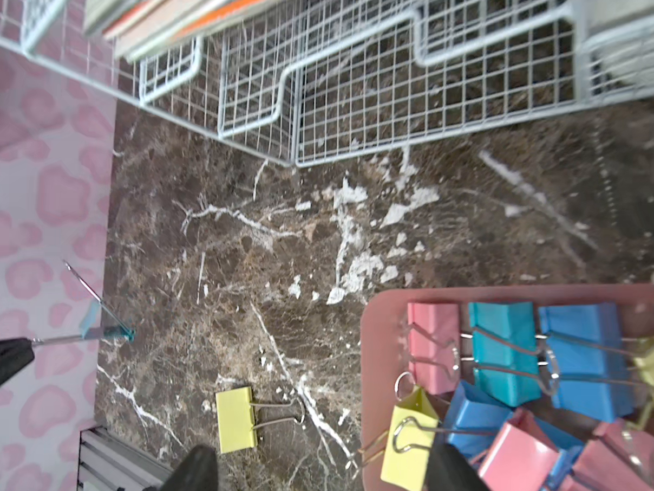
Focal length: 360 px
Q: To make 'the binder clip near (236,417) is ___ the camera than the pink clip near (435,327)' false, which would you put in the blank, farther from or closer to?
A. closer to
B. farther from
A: A
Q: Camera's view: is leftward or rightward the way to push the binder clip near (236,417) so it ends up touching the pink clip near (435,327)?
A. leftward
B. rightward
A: B
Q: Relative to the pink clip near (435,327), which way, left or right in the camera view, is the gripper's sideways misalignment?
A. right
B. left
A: B
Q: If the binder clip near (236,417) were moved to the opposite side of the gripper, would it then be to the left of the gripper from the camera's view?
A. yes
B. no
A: B
